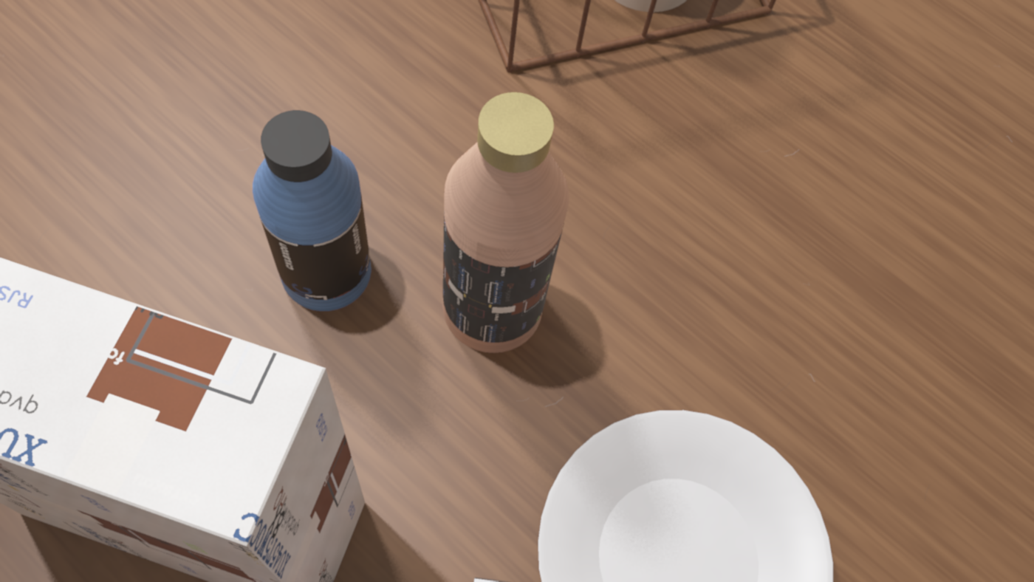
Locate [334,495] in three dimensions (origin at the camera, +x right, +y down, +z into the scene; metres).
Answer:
(-0.077, 0.086, 0.407)

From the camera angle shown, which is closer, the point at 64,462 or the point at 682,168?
the point at 64,462

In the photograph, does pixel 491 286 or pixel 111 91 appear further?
pixel 111 91

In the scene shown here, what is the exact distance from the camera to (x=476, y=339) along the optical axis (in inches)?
20.50

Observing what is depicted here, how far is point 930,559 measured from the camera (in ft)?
1.653

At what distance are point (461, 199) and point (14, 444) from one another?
0.197 m

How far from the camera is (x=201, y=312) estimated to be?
53.2 centimetres

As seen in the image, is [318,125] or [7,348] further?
[318,125]

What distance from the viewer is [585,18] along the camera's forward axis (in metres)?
0.592

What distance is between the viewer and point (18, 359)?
1.019 feet

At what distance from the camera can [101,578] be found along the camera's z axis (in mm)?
469

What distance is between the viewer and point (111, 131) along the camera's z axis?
576mm

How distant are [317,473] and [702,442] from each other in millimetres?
227

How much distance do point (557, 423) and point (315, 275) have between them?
150mm

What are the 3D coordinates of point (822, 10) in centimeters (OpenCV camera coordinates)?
(20.8, -19.1, 65.8)

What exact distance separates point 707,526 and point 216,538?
27.9 centimetres

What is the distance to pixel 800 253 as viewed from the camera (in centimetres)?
57.6

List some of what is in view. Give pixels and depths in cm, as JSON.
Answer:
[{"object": "bottle", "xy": [312, 213], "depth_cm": 44.9}]
